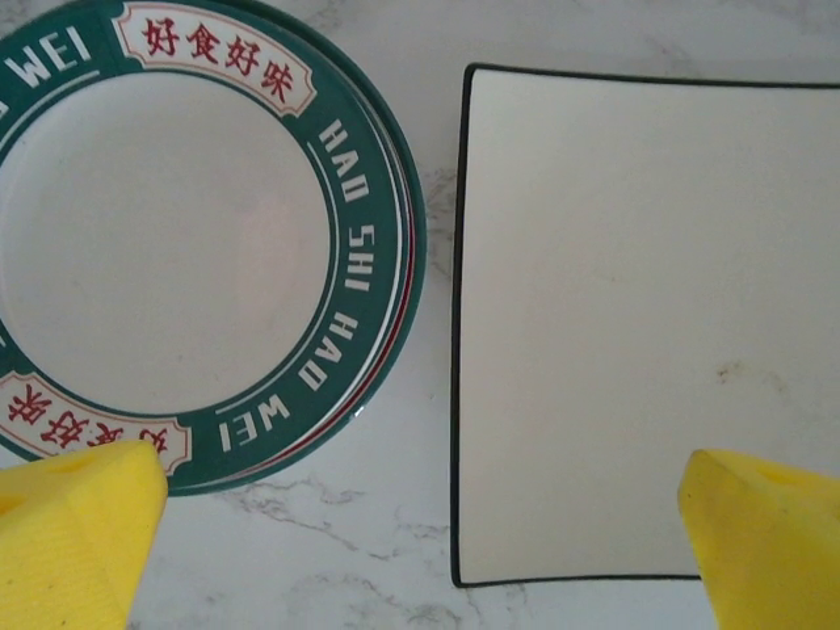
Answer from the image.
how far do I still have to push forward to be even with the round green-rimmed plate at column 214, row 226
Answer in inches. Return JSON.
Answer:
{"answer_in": 4.8}
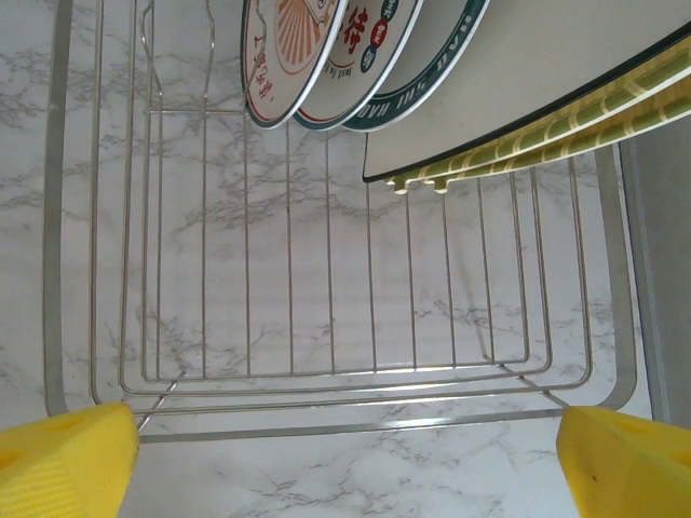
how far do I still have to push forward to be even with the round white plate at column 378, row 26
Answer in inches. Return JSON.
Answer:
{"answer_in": 8.5}
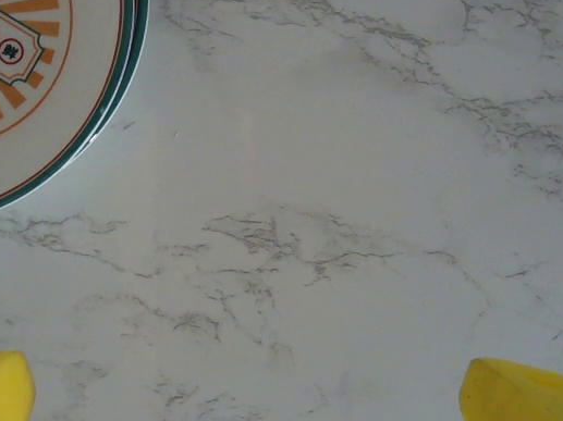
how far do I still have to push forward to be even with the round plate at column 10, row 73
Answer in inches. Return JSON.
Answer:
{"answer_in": 5.8}
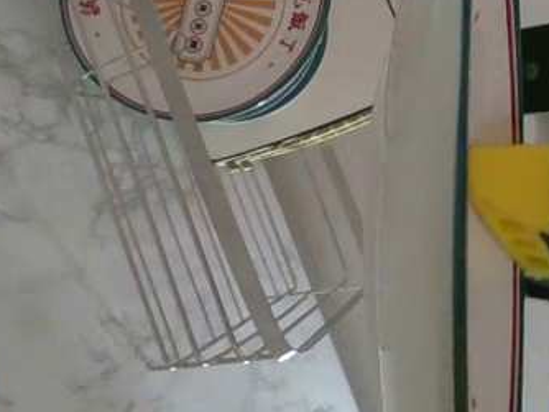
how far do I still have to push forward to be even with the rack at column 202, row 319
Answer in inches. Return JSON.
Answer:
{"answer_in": 13.2}
